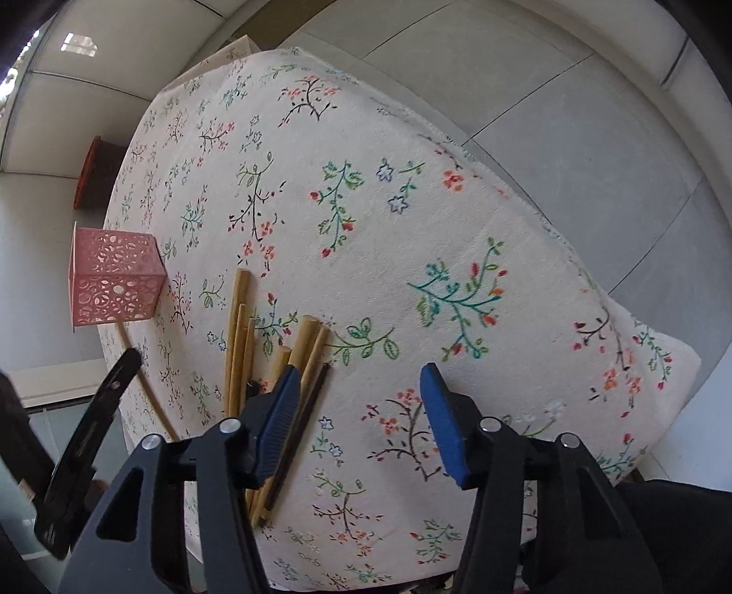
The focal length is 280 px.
(1) Can you tell if the dark stick near <311, 402> is closer to the camera than the spot at <440, 210>? (yes/no)
Solution: No.
(2) Can you tell if the spot at <195, 350> is closer to the camera than the spot at <579, 415>? (yes/no)
Solution: No.
(3) Can you tell if the spot at <395, 157> is closer to the camera than the spot at <445, 391>? (yes/no)
Solution: No.
(4) Can you tell if the spot at <345, 94> is closer to the camera than the spot at <586, 321>? (yes/no)
Solution: No.
(5) Can you measure the dark stick near <311, 402> to the spot at <345, 94>? Use a full sentence.
Solution: A string stretched from the dark stick near <311, 402> to the spot at <345, 94> would measure 19 centimetres.
(6) If you measured straight from the spot at <195, 350> to the spot at <586, 321> with a ruler, what would you get? Use a full sentence.
Solution: The Euclidean distance from the spot at <195, 350> to the spot at <586, 321> measures 27 centimetres.
